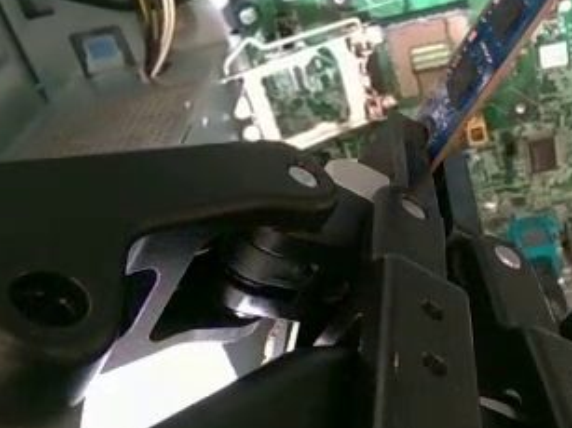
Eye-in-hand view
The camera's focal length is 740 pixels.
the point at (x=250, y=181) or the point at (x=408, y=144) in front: The point at (x=250, y=181).
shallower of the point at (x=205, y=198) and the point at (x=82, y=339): The point at (x=82, y=339).
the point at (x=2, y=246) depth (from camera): 8 cm.
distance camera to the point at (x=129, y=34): 36 cm.
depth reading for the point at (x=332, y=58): 35 cm.
